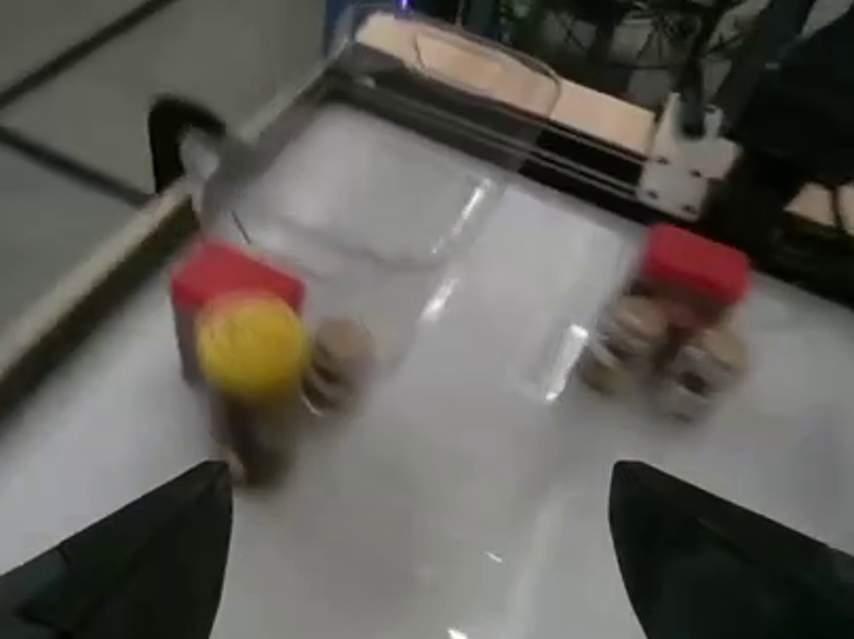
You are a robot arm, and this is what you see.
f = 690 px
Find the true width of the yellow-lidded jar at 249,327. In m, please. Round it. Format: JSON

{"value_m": 0.04}

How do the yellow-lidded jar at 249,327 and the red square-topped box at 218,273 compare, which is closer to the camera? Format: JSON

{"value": "yellow-lidded jar"}

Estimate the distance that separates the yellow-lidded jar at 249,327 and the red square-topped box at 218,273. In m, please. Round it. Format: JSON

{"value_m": 0.06}

